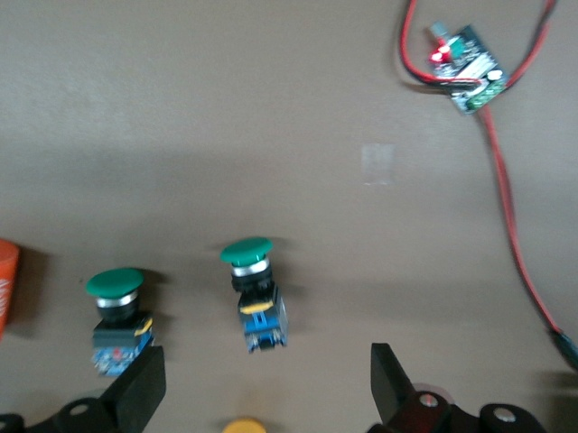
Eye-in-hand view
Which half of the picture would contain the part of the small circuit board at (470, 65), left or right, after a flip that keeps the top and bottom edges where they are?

left

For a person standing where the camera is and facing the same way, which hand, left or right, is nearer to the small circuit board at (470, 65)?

right

